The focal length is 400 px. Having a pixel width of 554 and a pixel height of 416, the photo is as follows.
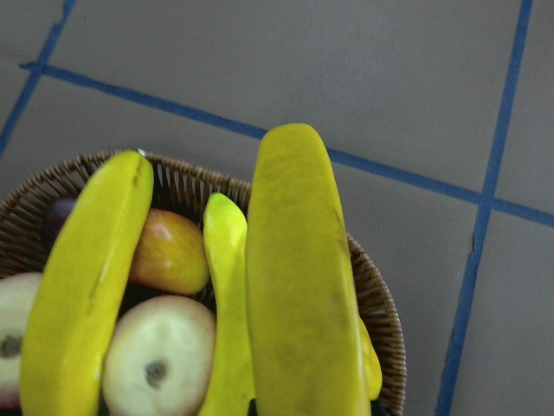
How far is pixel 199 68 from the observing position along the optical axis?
0.352 meters

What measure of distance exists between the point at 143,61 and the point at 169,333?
240mm

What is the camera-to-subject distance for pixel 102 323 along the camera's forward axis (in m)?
0.218

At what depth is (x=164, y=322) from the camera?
0.783 ft

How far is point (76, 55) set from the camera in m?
0.355

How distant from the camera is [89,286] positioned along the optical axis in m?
0.212

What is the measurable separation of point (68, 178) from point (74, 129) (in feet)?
0.233

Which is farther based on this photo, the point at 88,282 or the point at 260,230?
the point at 88,282

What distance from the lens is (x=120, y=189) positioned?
237 millimetres

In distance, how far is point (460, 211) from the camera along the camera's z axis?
32.5 cm

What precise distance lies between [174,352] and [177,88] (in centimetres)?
22.2

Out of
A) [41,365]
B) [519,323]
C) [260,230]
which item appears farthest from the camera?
[519,323]

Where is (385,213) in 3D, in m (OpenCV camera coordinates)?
(0.087, 0.006, 0.325)

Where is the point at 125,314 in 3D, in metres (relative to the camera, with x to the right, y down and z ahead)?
(-0.096, 0.068, 0.252)

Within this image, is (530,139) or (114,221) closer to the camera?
(114,221)

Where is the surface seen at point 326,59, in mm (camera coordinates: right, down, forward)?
(43, -130, 353)

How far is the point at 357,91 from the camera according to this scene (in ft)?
1.137

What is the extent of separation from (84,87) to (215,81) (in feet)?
0.377

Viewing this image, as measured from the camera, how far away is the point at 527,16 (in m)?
0.360

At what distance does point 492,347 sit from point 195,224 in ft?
0.793

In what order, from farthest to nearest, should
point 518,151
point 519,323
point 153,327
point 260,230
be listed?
point 518,151 → point 519,323 → point 153,327 → point 260,230

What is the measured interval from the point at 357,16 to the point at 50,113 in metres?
0.284

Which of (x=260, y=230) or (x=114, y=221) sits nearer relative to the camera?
(x=260, y=230)
